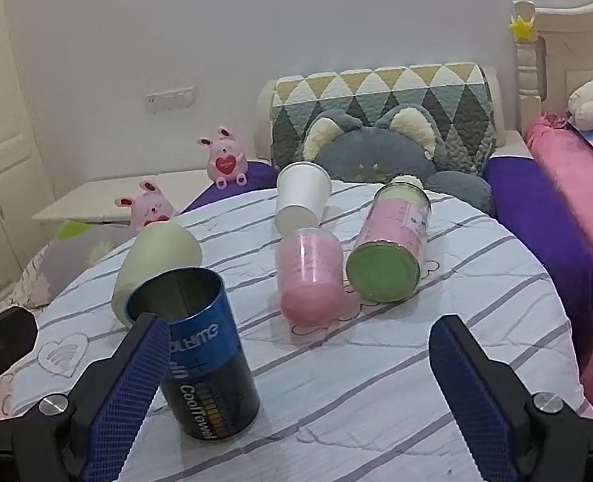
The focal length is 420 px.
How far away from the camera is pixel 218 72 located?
1384 mm

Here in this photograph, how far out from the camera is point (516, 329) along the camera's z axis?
11.69 inches

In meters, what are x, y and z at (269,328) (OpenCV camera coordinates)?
(-0.024, 0.078, 0.368)

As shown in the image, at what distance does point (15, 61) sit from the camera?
1.62 m

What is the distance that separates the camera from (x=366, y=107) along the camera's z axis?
1119 mm

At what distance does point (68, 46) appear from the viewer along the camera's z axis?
1494mm

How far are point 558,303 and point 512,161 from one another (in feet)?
2.37

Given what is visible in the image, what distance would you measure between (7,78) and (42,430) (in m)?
2.25

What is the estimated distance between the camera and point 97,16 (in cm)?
138.0

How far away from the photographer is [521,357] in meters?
0.27

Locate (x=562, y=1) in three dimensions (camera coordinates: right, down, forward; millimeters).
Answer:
(803, -705, 910)

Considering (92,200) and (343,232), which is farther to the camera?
(92,200)

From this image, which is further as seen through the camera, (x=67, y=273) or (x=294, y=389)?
(x=67, y=273)

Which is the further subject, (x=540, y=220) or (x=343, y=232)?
(x=540, y=220)

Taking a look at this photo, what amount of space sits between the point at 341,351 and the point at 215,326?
12.9cm

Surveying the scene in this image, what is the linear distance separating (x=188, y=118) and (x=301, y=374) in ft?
4.60

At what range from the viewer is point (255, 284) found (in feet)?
1.42

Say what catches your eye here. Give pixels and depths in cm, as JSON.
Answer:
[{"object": "pale green cup", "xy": [155, 259], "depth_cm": 38.8}, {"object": "pink cup", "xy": [312, 282], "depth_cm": 33.5}, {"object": "pink-and-green can", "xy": [388, 249], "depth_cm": 34.1}, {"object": "white paper cup", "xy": [300, 194], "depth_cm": 48.9}, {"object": "striped white cloth", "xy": [372, 427], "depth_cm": 25.2}]
